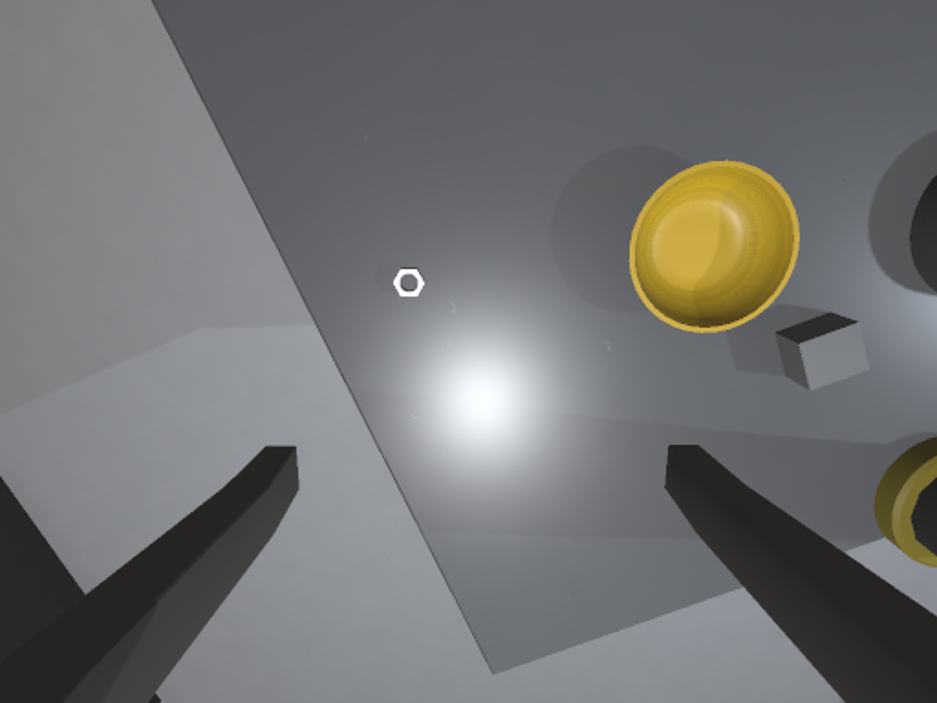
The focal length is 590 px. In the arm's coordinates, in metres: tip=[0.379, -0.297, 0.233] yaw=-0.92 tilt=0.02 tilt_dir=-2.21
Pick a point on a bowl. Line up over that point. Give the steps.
Bowl: pixel (714, 246)
Going straight down, the gripper lands at: (468, 297)
Gap right in the image ≈ 0.144 m
Gap up in the image ≈ 0.030 m
Image right, in the arm's axes = (cos(yaw), sin(yaw)) = (cos(-0.92), sin(-0.92)) = (0.606, -0.796)
Image up, in the arm's axes = (-sin(yaw), cos(yaw)) = (0.796, 0.606)
Move = gap right × image right + gap up × image up = 0.144 × (0.606, -0.796) + 0.030 × (0.796, 0.606) = (0.111, -0.096) m
Goal = tip + move = (0.379, -0.297) + (0.111, -0.096) = (0.490, -0.393) m
Distance to move = √(0.111² + (-0.096)²) = 0.147 m
Lined up before the move (within 0.02 m)? 0.147 ≥ 0.02, so no
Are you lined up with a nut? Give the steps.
Nut: pixel (409, 292)
Going straight down, the gripper lands at: (468, 297)
Gap right in the image ≈ -0.035 m
Gap up in the image ≈ 0.005 m
Image right, in the arm's axes = (cos(yaw), sin(yaw)) = (cos(-0.92), sin(-0.92)) = (0.606, -0.796)
Image up, in the arm's axes = (-sin(yaw), cos(yaw)) = (0.796, 0.606)
Move = gap right × image right + gap up × image up = -0.035 × (0.606, -0.796) + 0.005 × (0.796, 0.606) = (-0.017, 0.031) m
Goal = tip + move = (0.379, -0.297) + (-0.017, 0.031) = (0.362, -0.266) m
Distance to move = √((-0.017)² + 0.031²) = 0.035 m
Lined up (within 0.02 m)? 0.035 ≥ 0.02, so no
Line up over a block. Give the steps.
Block: pixel (822, 350)
Going straight down, the gripper lands at: (468, 297)
Gap right in the image ≈ 0.203 m
Gap up in the image ≈ -0.027 m
Image right, in the arm's axes = (cos(yaw), sin(yaw)) = (cos(-0.92), sin(-0.92)) = (0.606, -0.796)
Image up, in the arm's axes = (-sin(yaw), cos(yaw)) = (0.796, 0.606)
Move = gap right × image right + gap up × image up = 0.203 × (0.606, -0.796) + (-0.027) × (0.796, 0.606) = (0.102, -0.178) m
Goal = tip + move = (0.379, -0.297) + (0.102, -0.178) = (0.481, -0.475) m
Distance to move = √(0.102² + (-0.178)²) = 0.205 m
Lined up before the move (within 0.02 m)? 0.205 ≥ 0.02, so no
